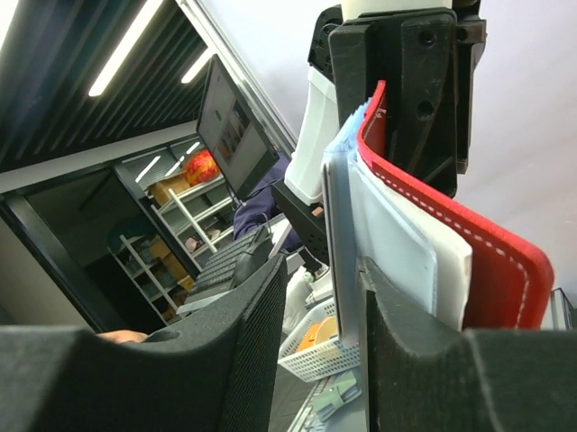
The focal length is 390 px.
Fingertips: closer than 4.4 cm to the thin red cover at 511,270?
nope
